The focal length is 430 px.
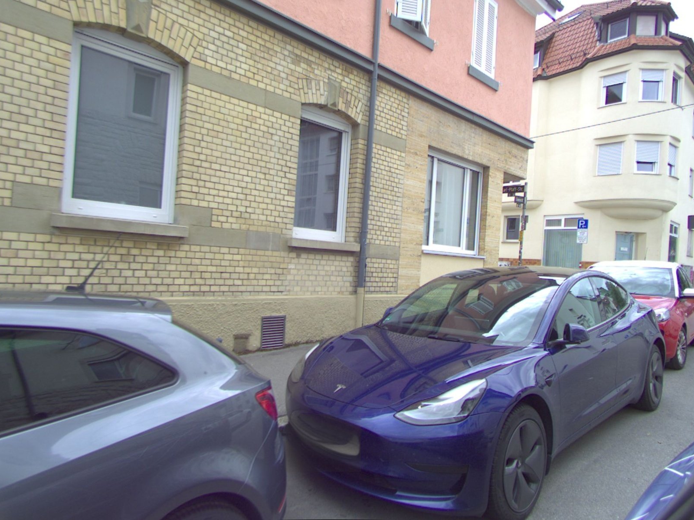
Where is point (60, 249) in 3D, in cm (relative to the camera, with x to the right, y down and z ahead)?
(-292, -10, 429)

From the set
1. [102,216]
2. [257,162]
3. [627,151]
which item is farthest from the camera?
[627,151]

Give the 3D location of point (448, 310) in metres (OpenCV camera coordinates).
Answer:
(1.11, 0.53, 4.78)

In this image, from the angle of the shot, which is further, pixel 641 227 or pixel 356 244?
pixel 641 227

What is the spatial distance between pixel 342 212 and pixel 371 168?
0.84m

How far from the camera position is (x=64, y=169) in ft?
14.6

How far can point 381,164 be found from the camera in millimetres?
7346

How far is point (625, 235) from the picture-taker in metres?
20.6

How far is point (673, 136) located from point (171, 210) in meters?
21.9

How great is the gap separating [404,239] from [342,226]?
4.34 ft

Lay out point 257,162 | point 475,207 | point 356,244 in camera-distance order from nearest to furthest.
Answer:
point 257,162 → point 356,244 → point 475,207

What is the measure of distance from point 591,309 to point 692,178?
25.2 metres

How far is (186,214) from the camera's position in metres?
5.13

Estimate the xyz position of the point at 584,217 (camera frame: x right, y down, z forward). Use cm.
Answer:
(1049, -183, 1945)

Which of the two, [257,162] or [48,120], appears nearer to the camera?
[48,120]

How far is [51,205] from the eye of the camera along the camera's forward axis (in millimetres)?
4191

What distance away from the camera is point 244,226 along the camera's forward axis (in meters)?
5.67

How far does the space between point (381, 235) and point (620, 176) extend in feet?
55.4

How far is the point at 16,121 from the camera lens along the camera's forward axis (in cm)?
399

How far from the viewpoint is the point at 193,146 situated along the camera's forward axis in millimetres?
5126

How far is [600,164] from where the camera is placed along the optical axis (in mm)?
20147

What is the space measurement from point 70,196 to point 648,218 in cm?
2285

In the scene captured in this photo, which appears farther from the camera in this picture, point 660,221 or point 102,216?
point 660,221
